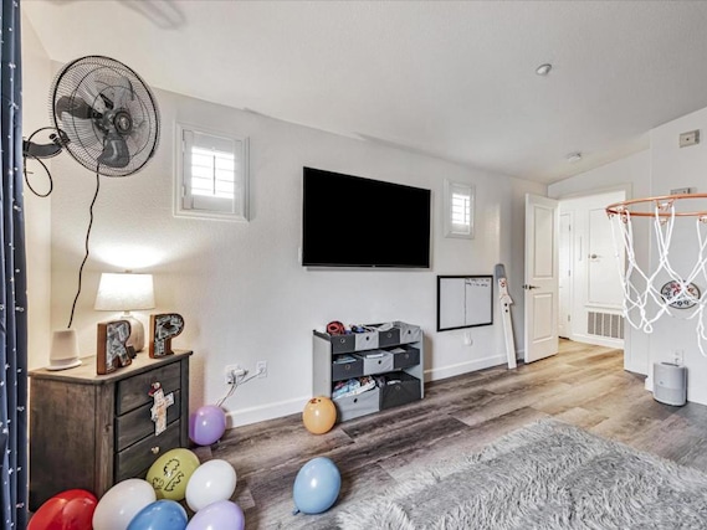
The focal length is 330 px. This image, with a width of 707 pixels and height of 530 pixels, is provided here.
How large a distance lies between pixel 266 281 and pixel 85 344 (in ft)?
3.71

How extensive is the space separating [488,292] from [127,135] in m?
3.67

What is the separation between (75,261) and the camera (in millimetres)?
1952

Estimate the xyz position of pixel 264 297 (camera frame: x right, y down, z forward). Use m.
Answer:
(-0.69, 0.25, 2.54)

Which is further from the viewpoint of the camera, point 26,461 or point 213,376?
point 213,376

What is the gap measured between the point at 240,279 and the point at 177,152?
0.96 metres

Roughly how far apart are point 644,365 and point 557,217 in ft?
6.44

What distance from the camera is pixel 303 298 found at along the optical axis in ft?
8.87

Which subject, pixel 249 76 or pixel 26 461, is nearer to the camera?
pixel 26 461

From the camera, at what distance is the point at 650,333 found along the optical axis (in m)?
3.07

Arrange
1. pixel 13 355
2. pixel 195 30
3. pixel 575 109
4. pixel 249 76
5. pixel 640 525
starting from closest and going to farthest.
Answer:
pixel 13 355, pixel 640 525, pixel 195 30, pixel 249 76, pixel 575 109

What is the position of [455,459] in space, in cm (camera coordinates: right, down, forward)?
(61, 117, 196)

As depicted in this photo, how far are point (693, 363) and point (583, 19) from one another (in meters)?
3.03

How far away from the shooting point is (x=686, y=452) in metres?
2.05

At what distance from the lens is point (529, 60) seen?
6.95ft

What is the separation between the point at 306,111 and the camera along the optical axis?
98.5 inches

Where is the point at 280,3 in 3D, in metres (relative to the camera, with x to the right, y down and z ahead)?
(-0.36, -1.30, 1.63)

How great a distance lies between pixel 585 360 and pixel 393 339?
2994 millimetres

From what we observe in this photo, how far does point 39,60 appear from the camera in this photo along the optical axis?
176 cm

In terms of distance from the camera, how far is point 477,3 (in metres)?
1.71

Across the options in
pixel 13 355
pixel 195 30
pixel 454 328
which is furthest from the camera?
pixel 454 328

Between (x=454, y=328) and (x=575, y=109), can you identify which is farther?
(x=454, y=328)

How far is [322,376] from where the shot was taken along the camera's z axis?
2.55 meters
